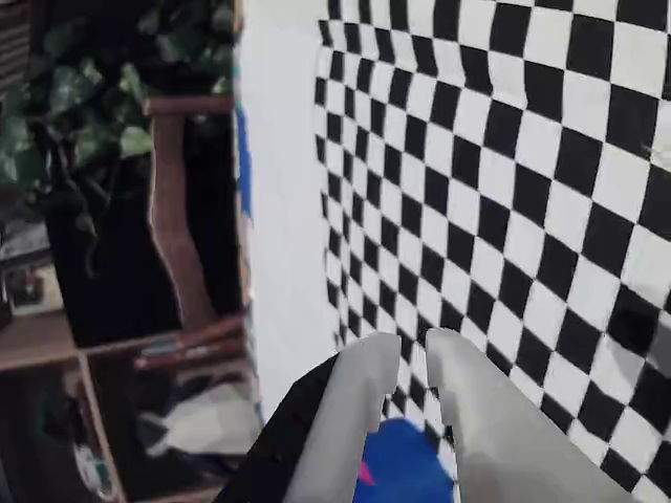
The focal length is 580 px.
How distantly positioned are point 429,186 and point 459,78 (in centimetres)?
5.4

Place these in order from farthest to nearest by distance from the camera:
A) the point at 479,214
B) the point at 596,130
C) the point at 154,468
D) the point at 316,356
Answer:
1. the point at 154,468
2. the point at 316,356
3. the point at 479,214
4. the point at 596,130

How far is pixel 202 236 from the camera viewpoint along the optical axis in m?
0.919

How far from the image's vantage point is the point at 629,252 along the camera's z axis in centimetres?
16.4

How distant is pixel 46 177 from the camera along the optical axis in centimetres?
83.9

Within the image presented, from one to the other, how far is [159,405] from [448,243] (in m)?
1.239

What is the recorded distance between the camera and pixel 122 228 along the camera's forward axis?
1024 millimetres

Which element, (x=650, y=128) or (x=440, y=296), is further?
(x=440, y=296)

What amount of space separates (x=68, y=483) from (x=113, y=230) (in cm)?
76.8

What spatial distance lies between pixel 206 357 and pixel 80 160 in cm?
62.8

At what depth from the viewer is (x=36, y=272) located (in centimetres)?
107.3

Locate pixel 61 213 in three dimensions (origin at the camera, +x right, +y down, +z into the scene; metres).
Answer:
(-0.596, -0.065, 0.930)

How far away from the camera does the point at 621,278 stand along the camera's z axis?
16.8 centimetres

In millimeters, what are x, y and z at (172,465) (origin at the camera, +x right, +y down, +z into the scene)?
(-513, 547, 1261)

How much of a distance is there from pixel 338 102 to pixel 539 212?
0.180 meters

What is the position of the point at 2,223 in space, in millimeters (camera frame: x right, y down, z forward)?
(-837, -53, 1017)

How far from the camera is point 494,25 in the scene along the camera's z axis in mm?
200

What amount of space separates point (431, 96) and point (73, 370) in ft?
4.313

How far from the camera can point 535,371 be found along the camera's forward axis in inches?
8.49

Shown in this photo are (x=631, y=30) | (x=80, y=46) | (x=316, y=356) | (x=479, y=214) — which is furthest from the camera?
(x=80, y=46)

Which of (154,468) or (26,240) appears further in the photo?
(154,468)

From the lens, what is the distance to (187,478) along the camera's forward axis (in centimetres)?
127.0

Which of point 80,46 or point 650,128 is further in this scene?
point 80,46
